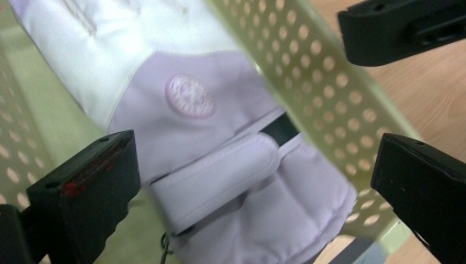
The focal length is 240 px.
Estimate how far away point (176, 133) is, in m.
0.129
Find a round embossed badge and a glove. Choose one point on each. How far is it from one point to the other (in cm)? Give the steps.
Round embossed badge: pixel (189, 98), depth ~ 13.5 cm
Glove: pixel (254, 198), depth ~ 13.4 cm
Offset in the image plane ~ 6.7 cm
Depth offset = 13.5 - 13.4 = 0.1 cm
Distance = sqrt(offset in the image plane**2 + depth offset**2) = sqrt(6.7**2 + 0.1**2) = 6.7 cm
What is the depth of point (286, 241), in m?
0.127
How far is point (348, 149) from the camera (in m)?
0.187
